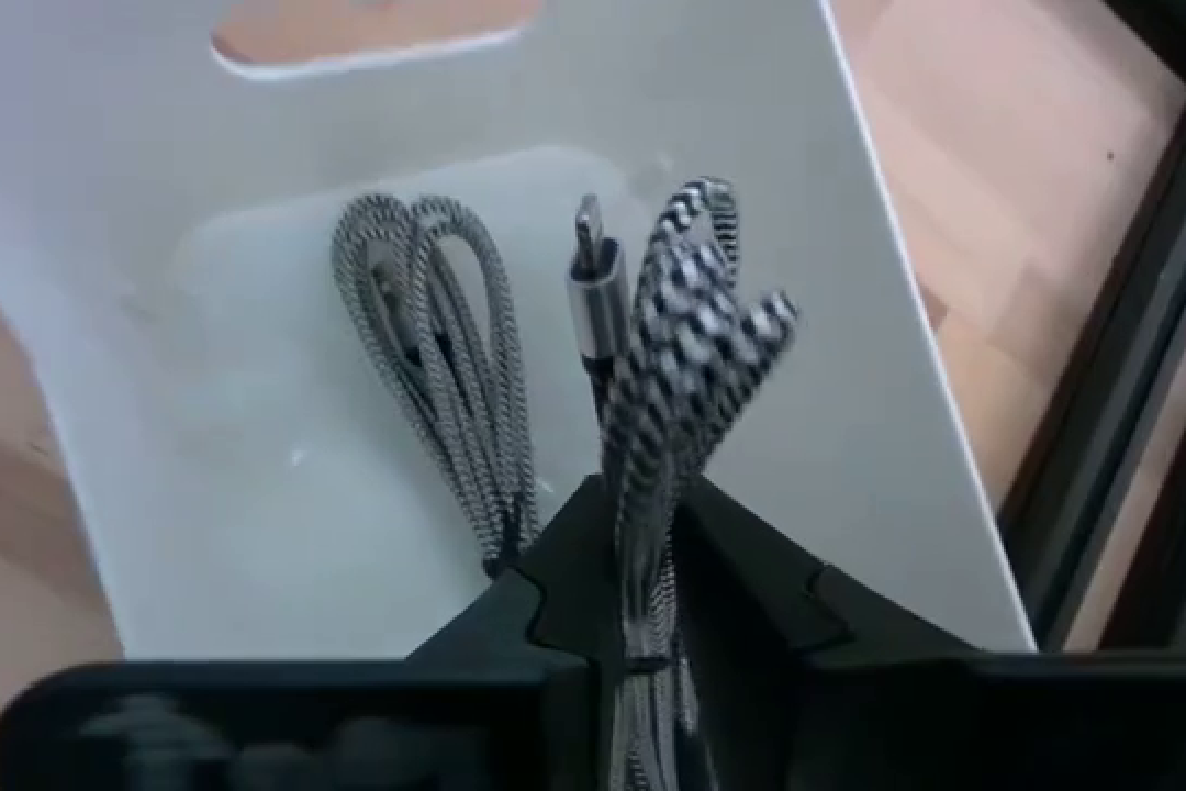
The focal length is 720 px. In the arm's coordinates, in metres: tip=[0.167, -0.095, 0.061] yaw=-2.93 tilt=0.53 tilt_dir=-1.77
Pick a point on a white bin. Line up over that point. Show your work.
White bin: pixel (284, 537)
Going straight down, the gripper lands at: (565, 500)
Gap right in the image ≈ -0.065 m
Gap up in the image ≈ -0.008 m
Image right, in the arm's axes = (cos(yaw), sin(yaw)) = (cos(-2.93), sin(-2.93)) = (-0.978, -0.210)
Image up, in the arm's axes = (-sin(yaw), cos(yaw)) = (0.210, -0.978)
Move = gap right · image right + gap up · image up = -0.065 · (-0.978, -0.210) + (-0.008) · (0.210, -0.978) = (0.062, 0.021) m
New position = tip + move = (0.167, -0.095) + (0.062, 0.021) = (0.229, -0.074) m
Distance to move = √(0.062² + 0.021²) = 0.065 m
Already lined up (within 0.02 m)? 0.065 ≥ 0.02, so no
